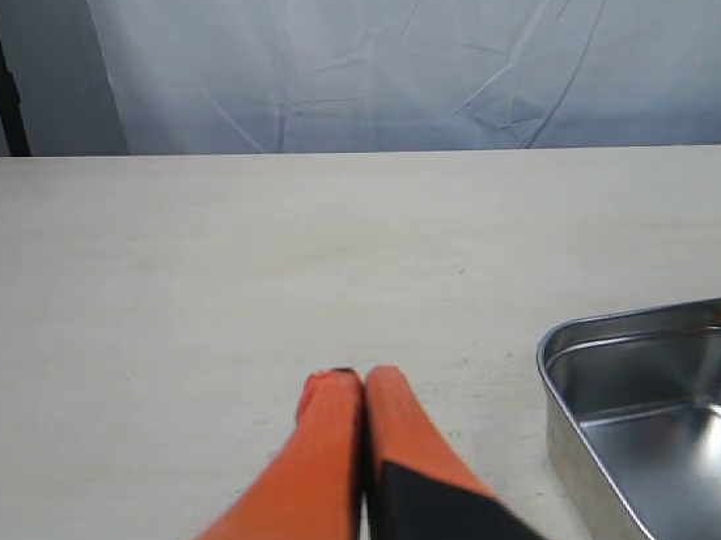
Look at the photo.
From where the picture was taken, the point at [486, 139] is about 75.3 centimeters away.
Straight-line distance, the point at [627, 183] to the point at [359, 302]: 30.9 centimeters.
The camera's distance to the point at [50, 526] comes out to 31.5 centimeters.
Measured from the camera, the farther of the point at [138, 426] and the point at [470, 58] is the point at [470, 58].
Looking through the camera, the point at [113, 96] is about 75.2 centimeters away.
